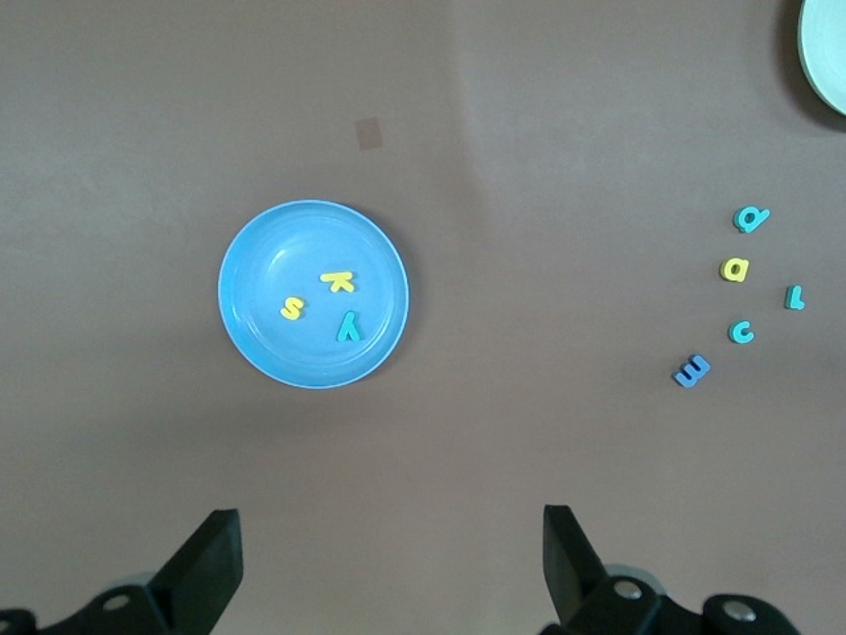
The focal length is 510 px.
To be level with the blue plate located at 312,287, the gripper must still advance 394 mm.
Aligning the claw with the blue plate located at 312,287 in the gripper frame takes 114 mm left and 66 mm up.
